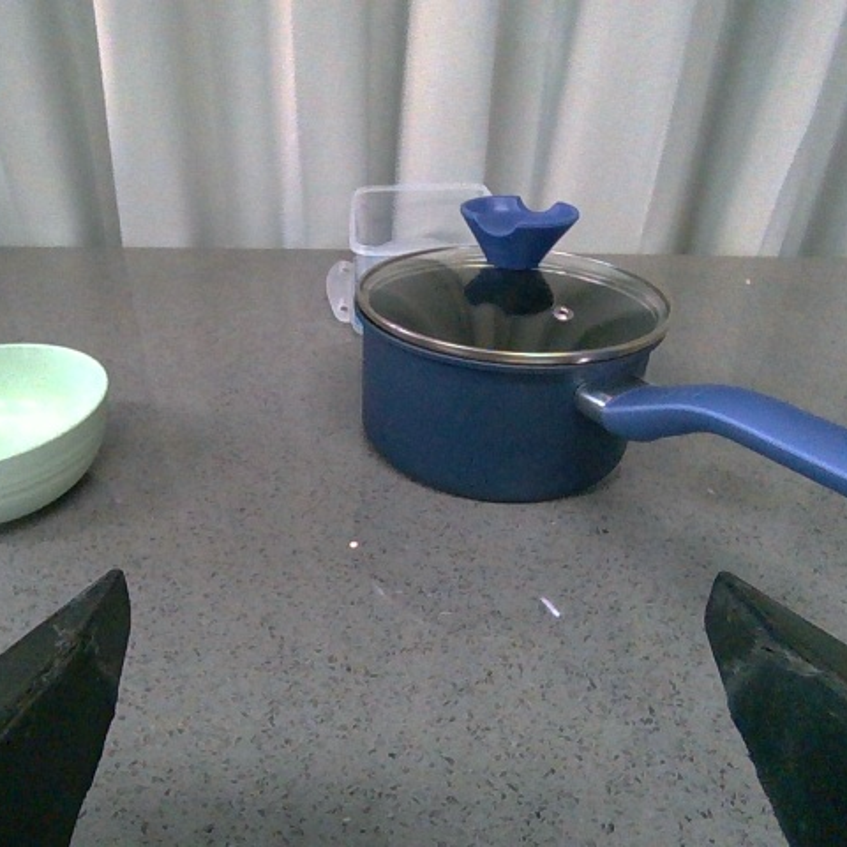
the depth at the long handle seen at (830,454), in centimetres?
approximately 24.6 cm
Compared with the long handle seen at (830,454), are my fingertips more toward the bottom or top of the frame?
bottom
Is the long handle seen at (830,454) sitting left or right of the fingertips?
right
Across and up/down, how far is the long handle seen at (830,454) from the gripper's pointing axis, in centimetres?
16.2 cm to the right, then 6.0 cm down
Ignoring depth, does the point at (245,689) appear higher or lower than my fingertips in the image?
lower
